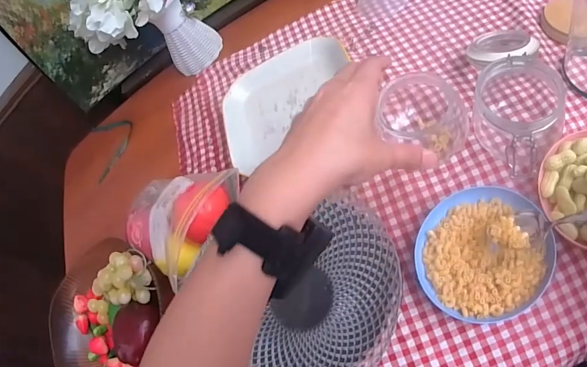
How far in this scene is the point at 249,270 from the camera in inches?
10.15

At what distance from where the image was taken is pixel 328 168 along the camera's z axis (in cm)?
27.6

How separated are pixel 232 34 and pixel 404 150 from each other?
62.1cm

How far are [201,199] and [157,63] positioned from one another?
1.660 feet

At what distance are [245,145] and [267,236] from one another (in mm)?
330

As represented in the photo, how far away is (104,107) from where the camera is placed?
34.77 inches

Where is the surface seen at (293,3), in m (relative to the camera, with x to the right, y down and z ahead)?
(-0.015, -0.366, 0.776)

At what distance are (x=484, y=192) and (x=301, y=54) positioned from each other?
358 millimetres

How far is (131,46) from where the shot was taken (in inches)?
32.31

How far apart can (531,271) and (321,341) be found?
0.229m

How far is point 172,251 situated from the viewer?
454 mm

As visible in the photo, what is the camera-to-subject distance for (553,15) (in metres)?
0.469

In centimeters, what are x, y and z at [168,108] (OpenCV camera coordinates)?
(-24.6, -14.0, 74.5)

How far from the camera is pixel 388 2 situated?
2.060ft

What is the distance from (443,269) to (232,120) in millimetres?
371

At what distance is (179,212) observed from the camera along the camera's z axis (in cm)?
46.1

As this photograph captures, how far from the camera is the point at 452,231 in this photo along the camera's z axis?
393 millimetres

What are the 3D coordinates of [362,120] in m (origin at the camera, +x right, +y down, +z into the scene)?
(0.050, -0.047, 0.295)
